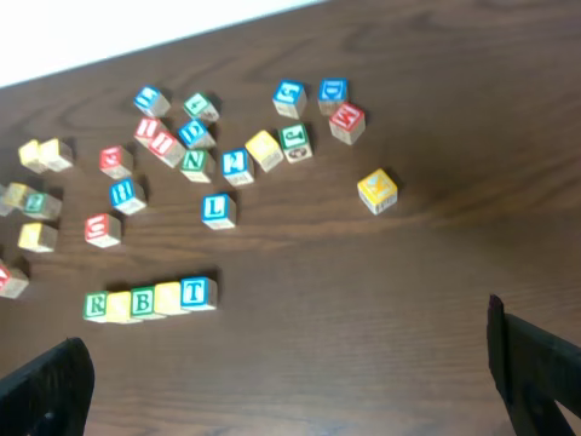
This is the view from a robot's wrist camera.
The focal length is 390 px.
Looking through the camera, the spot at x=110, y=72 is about 61 cm away.
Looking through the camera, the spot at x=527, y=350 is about 8 cm away.
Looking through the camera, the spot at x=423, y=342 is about 38 cm away.
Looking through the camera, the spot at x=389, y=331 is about 39 cm away.
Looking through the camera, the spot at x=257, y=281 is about 43 cm away.
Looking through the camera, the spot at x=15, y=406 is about 7 cm away.
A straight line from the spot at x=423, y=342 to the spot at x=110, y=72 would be 58 cm long.
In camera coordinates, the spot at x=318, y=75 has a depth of 51 cm.
